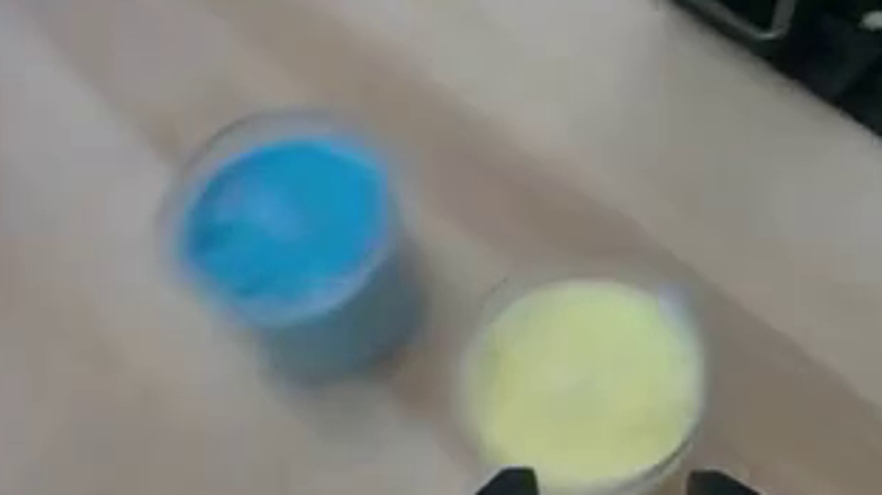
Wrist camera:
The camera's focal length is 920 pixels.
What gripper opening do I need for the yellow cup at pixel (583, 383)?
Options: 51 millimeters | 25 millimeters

51 millimeters

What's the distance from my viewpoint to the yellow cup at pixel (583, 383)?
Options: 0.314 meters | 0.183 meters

0.183 meters

